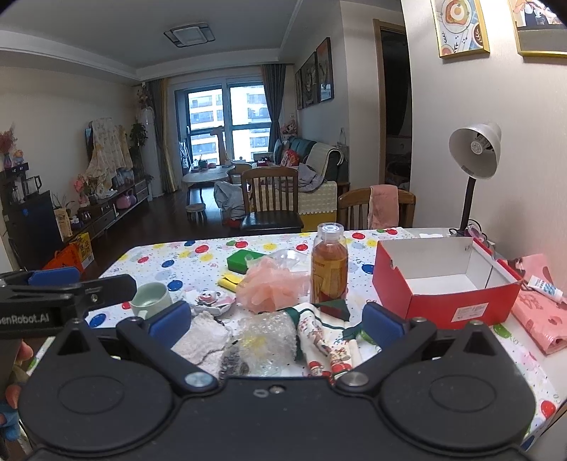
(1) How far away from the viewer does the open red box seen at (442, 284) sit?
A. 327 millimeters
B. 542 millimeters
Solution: B. 542 millimeters
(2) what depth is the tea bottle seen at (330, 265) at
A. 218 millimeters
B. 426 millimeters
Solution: B. 426 millimeters
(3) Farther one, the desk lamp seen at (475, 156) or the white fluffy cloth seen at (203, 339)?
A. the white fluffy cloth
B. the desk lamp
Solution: B. the desk lamp
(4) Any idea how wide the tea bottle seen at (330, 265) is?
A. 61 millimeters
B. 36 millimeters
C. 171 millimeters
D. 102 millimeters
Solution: A. 61 millimeters
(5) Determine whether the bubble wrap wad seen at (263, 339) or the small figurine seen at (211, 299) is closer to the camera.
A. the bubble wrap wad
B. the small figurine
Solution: A. the bubble wrap wad
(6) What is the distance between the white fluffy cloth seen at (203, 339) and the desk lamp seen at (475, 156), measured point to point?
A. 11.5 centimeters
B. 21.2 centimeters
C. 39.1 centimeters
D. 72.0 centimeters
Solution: D. 72.0 centimeters
